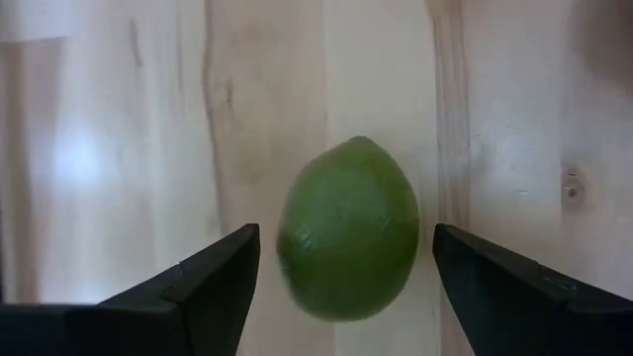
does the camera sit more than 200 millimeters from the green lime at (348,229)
No.
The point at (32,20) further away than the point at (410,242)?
Yes.
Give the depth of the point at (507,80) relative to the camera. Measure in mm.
About 120 millimeters.
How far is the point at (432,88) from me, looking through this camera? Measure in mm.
About 126 millimeters.
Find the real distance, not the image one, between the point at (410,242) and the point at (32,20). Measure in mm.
About 213 millimeters.
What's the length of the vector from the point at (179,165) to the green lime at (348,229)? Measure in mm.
About 94 millimeters.
